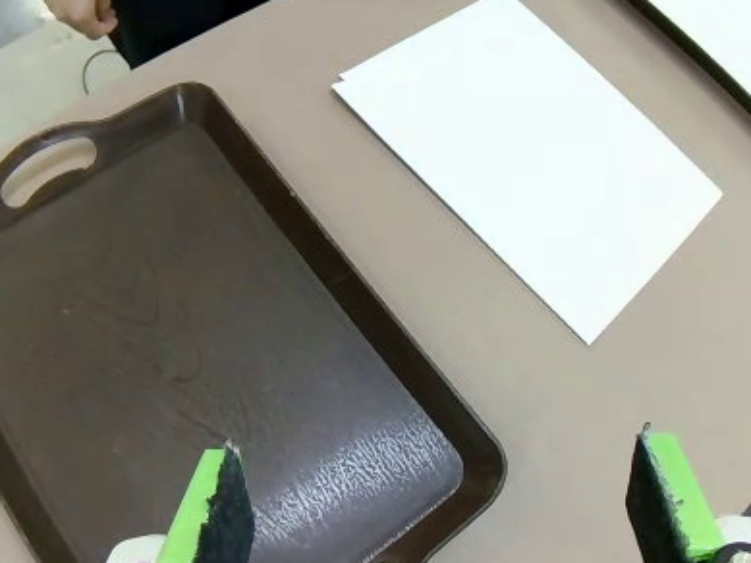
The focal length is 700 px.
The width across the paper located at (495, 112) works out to 0.299 m.
